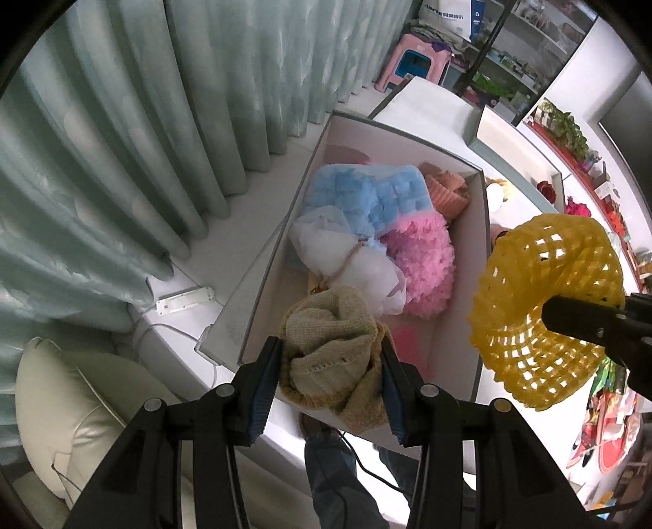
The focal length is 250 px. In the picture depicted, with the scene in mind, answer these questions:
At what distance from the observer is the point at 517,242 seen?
8.4cm

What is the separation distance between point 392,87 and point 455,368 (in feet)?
5.571

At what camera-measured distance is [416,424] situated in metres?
0.066

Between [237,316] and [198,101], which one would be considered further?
[198,101]

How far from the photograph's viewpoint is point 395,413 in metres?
0.076

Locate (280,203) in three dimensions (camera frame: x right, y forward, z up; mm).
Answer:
(-183, 942, 292)

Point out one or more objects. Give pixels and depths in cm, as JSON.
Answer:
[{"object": "open box", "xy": [465, 271], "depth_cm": 26.1}]

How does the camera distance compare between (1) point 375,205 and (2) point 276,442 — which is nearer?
(1) point 375,205

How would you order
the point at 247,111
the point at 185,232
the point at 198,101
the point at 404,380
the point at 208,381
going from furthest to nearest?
the point at 185,232
the point at 208,381
the point at 247,111
the point at 198,101
the point at 404,380

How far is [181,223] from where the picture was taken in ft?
2.534

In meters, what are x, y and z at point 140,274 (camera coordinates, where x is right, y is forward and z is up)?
(-0.658, 0.707, 0.013)

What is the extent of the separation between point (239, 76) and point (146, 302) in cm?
78.2

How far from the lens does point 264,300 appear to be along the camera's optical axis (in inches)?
7.68

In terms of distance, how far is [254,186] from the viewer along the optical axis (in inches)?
37.40

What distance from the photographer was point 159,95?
34.9 centimetres

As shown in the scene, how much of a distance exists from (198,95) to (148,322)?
0.762m

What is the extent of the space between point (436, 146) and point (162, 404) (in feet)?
1.093

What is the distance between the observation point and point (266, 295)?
0.645 feet
